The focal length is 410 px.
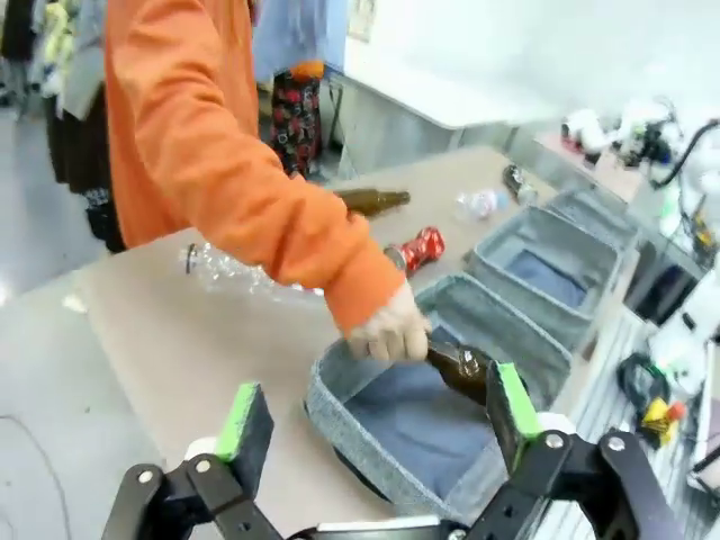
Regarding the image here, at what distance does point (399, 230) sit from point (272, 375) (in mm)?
391

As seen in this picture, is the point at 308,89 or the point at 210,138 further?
the point at 308,89

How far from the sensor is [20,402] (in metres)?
0.360

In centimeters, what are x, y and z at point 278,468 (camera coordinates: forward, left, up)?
(37.6, 8.2, -19.4)

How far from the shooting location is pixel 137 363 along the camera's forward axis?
416 mm

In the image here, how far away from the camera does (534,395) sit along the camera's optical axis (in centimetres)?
51.0

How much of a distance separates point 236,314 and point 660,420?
2.708 feet

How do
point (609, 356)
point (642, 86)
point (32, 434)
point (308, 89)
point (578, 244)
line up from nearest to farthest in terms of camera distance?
1. point (32, 434)
2. point (578, 244)
3. point (609, 356)
4. point (308, 89)
5. point (642, 86)

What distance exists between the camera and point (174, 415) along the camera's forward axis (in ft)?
1.267

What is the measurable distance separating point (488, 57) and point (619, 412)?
8.844 ft

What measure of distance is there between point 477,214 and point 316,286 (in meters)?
0.574

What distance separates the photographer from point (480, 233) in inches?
31.98

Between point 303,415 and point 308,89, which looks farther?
point 308,89

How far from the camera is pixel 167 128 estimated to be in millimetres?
367

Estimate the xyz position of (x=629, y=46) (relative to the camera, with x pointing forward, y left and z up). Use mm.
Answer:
(2370, -2150, 1831)

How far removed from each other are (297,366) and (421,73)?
1.774 metres

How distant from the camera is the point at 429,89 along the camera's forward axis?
160.4 centimetres

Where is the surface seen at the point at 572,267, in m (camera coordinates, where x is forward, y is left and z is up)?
(0.766, -0.438, 0.018)

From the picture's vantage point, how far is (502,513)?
0.070 m

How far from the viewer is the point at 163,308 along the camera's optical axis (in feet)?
1.583

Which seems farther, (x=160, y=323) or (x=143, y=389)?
(x=160, y=323)

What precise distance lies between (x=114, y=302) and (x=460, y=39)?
8.396ft

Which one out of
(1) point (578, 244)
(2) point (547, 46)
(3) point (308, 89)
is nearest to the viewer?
(1) point (578, 244)
